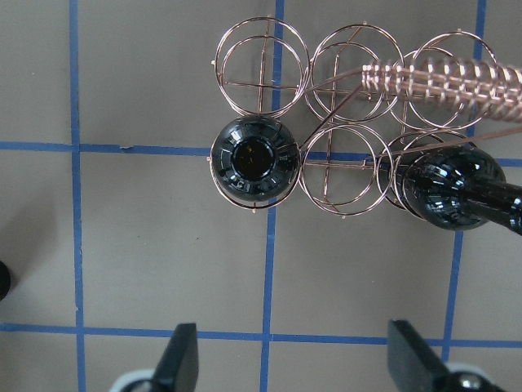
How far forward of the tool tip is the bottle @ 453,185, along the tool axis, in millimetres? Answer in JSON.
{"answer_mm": 135}
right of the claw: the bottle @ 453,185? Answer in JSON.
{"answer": true}
